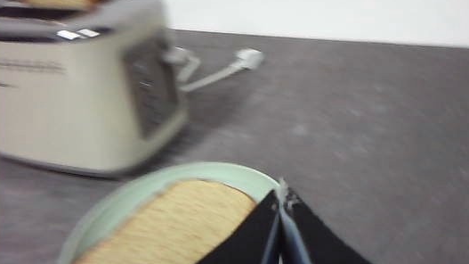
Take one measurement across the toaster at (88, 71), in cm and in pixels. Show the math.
Actual span: about 17.4 cm
Edge pixels: (88, 10), (89, 173)
Span in the image = sqrt((89 - 88)^2 + (173 - 10)^2) = 163 px
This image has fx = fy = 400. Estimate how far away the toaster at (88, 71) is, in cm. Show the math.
Depth = focal length * actual span / span in the image = 400 * 17.4 / 163 = 42.7 cm
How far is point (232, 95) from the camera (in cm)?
62.7
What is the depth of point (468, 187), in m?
0.42
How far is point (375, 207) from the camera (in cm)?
40.1
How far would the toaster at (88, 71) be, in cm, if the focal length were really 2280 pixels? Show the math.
Depth = focal length * actual span / span in the image = 2280 * 17.4 / 163 = 243.4 cm
